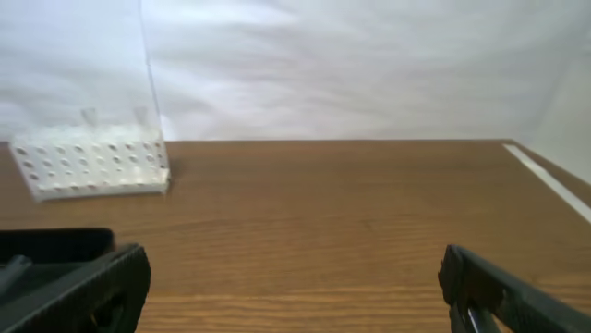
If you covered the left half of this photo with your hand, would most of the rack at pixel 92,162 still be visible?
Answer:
No
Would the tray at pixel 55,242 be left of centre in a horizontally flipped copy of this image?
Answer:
No
